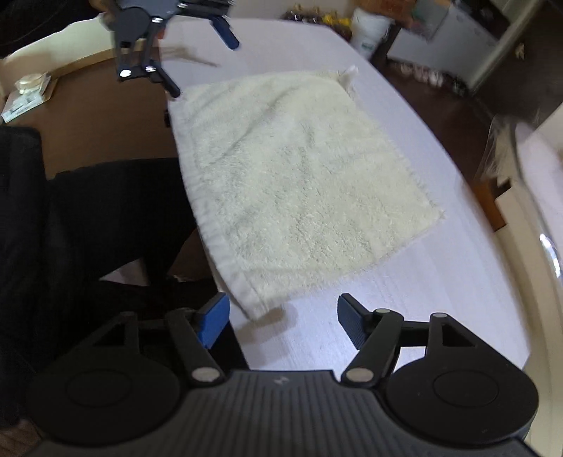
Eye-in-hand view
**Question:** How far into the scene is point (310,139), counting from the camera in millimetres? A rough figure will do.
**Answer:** 314 millimeters

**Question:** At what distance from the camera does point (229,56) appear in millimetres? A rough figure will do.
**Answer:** 355 millimeters

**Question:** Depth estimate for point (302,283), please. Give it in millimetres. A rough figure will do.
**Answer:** 241 millimeters

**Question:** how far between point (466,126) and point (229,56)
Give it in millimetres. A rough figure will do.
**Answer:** 2444 millimeters

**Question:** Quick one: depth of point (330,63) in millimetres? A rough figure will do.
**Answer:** 419 millimeters

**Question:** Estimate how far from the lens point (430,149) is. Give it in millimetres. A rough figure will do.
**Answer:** 390 millimeters

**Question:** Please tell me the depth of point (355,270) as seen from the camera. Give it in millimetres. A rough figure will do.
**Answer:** 260 millimeters

